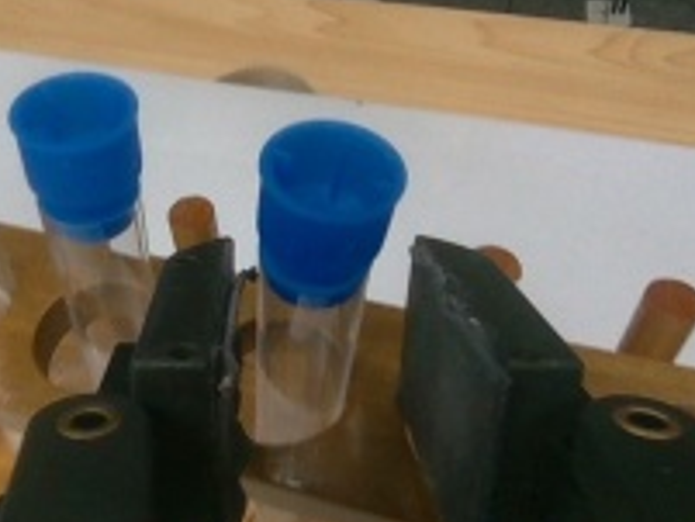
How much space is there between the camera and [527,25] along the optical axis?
35.3cm

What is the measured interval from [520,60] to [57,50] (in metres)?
0.21

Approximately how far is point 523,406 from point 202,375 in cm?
3.0

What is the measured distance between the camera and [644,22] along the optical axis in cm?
140.7

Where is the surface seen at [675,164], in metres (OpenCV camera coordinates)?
(0.108, -0.032, 0.267)

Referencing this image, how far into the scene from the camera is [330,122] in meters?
0.08

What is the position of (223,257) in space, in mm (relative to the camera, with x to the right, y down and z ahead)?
(-16, 0, 94)

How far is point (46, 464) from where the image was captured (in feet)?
0.20

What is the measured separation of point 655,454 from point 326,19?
12.69 inches

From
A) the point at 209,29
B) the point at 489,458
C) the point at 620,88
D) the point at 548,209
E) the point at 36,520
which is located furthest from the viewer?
the point at 209,29

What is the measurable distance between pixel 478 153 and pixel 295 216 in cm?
21.0

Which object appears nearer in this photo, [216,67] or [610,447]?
[610,447]

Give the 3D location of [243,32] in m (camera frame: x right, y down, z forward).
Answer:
(-0.050, -0.108, 0.354)

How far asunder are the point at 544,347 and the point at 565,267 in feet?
0.56

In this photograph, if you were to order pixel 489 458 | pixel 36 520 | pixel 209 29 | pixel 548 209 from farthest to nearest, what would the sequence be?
1. pixel 209 29
2. pixel 548 209
3. pixel 489 458
4. pixel 36 520

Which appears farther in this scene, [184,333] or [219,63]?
[219,63]

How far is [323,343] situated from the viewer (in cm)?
8.4

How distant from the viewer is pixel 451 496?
8.2 cm

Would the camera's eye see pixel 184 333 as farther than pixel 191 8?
No

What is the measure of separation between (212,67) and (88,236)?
0.26 metres

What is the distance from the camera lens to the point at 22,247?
129mm

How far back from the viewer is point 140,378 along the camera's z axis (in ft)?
0.23

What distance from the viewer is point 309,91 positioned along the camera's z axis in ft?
1.06
